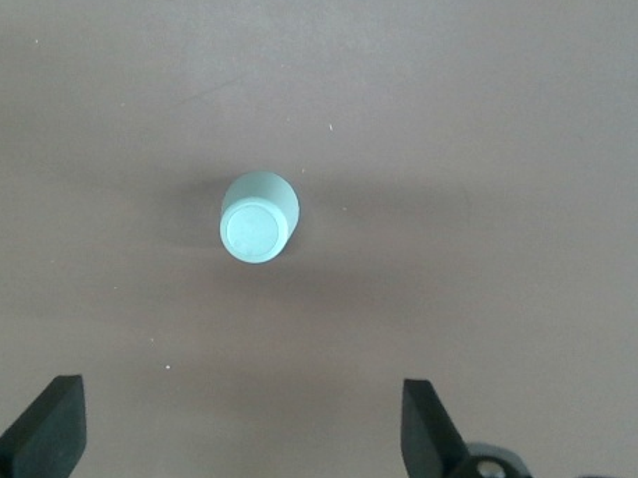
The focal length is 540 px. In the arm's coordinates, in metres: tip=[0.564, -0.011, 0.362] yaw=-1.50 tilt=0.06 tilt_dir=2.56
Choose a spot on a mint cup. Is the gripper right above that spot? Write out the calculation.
Mint cup: at (258, 219)
Spot straight below the gripper: (279, 214)
Gap right in the image ≈ -0.017 m
Gap up in the image ≈ -0.004 m
Image right, in the arm's axes = (cos(yaw), sin(yaw)) = (cos(-1.50), sin(-1.50)) = (0.071, -0.997)
Image up, in the arm's axes = (-sin(yaw), cos(yaw)) = (0.997, 0.071)
Move = gap right × image right + gap up × image up = -0.017 × (0.071, -0.997) + (-0.004) × (0.997, 0.071) = (-0.005, 0.017) m
Target = tip + move = (0.564, -0.011) + (-0.005, 0.017) = (0.559, 0.006) m
Length of the move = √((-0.005)² + 0.017²) = 0.018 m
Lined up (within 0.02 m)? 0.018 < 0.02, so yes
